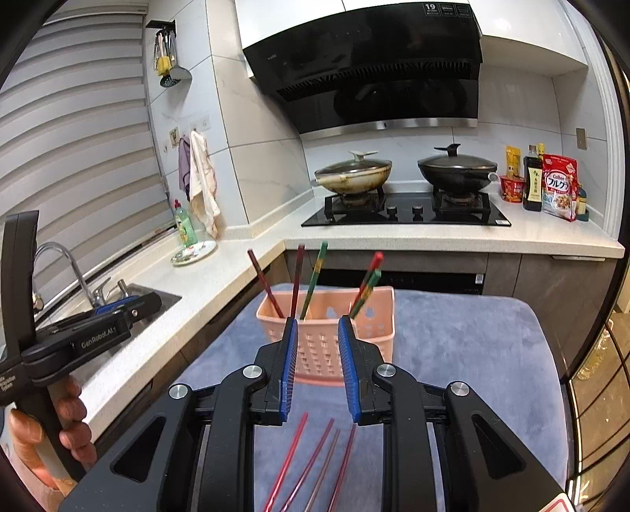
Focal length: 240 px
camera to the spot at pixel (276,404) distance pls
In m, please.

About 0.066 m

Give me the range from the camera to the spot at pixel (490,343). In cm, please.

About 34.9 cm

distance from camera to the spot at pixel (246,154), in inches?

About 33.2 in

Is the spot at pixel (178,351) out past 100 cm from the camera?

Nope

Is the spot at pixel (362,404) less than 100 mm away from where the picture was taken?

Yep

